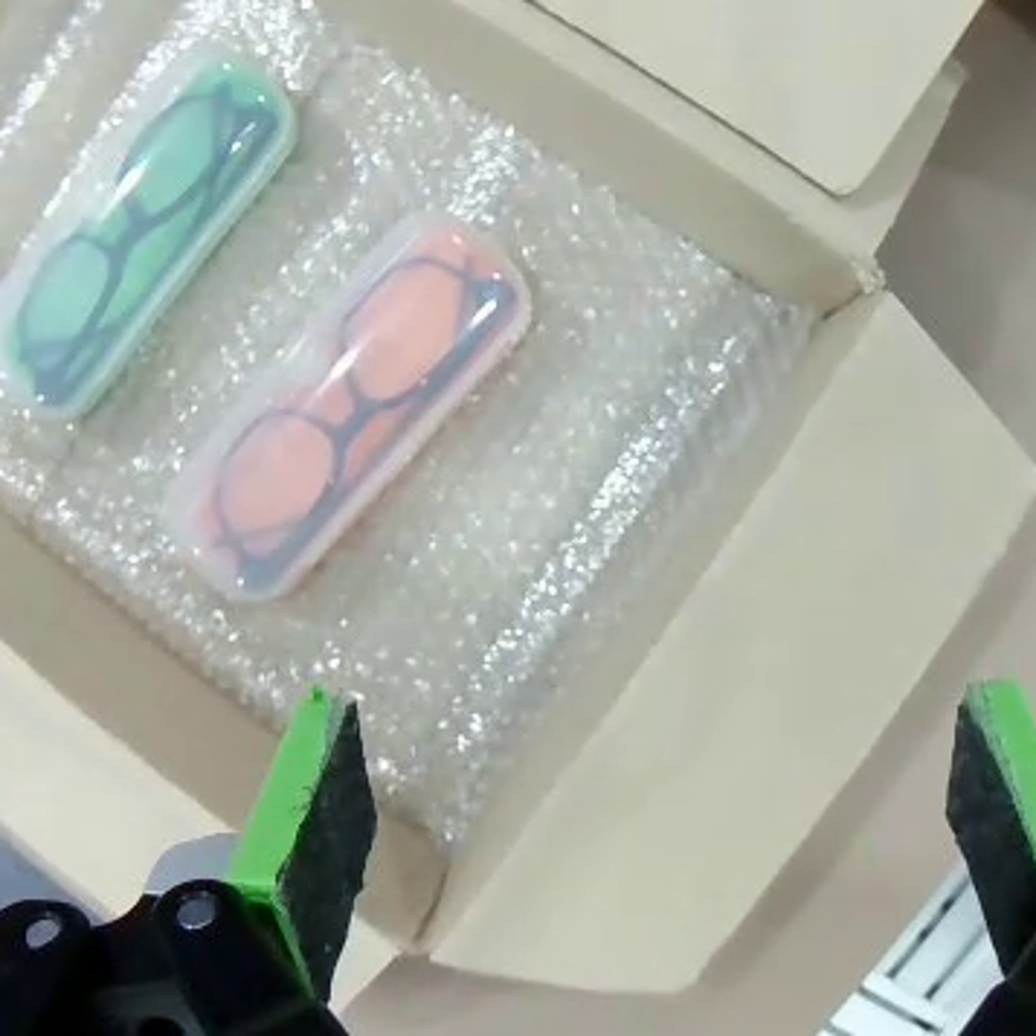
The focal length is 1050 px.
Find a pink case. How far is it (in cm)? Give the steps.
Location: (358, 407)
Endpoints: (198, 568), (492, 247)
Apparent size = sqrt((492 - 198)^2 + (568 - 247)^2) = 435 px
Actual size: about 17.5 cm
Depth = focal length * actual size / apparent size = 1050 * 17.5 / 435 = 42.2 cm
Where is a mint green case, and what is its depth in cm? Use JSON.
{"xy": [140, 233], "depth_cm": 38.0}
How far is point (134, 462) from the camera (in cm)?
40.0
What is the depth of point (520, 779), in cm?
33.0
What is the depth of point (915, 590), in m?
0.323
